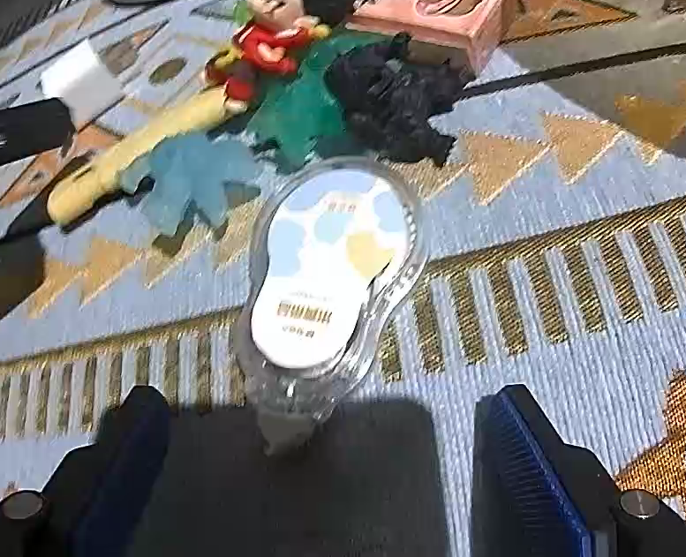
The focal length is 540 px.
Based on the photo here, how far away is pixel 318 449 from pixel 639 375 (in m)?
0.08

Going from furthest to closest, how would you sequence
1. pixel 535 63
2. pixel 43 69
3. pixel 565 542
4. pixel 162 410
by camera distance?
pixel 43 69
pixel 535 63
pixel 162 410
pixel 565 542

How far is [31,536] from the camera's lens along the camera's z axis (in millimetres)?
68

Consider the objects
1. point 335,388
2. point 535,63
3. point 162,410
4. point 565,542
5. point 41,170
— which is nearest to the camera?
point 565,542

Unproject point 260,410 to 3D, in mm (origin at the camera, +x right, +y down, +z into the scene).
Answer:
(-21, 34, 136)

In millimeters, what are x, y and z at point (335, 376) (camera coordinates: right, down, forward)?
(-2, 24, 129)

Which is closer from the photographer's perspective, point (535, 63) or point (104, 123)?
point (535, 63)

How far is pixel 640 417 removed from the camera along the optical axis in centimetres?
11.2

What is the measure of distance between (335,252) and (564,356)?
62 mm

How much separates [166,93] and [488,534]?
0.20 meters

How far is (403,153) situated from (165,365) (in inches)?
3.71

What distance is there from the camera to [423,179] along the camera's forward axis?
0.16 meters

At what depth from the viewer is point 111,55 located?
0.790 ft

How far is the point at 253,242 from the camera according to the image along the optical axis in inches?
6.25

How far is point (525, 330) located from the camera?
0.426ft

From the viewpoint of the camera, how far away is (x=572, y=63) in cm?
16.3

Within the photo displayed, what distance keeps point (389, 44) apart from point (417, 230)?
2.16 inches

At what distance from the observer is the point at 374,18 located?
0.556 ft

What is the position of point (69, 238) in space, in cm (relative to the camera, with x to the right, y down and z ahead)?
(-10.4, -1.4, 18.8)

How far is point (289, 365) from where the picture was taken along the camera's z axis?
125mm

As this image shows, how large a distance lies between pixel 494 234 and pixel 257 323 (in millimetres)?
67

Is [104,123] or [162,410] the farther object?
[104,123]

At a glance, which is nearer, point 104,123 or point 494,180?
point 494,180
